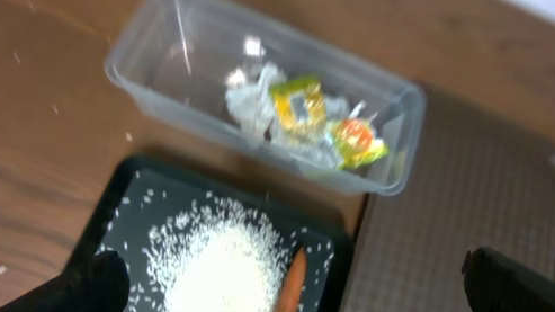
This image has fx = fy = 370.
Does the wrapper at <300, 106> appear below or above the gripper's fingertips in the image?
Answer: In the image, the wrapper at <300, 106> is above the gripper's fingertips.
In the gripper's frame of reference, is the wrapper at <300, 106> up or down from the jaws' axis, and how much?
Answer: Move the gripper 7.2 cm down.
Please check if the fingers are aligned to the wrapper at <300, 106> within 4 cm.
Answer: no
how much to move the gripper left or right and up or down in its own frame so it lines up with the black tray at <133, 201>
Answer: Move 17.7 cm left and 16.7 cm down.
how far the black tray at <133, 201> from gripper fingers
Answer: I estimate 35.7 cm.
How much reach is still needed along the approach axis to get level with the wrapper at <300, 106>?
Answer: 30.6 cm more.
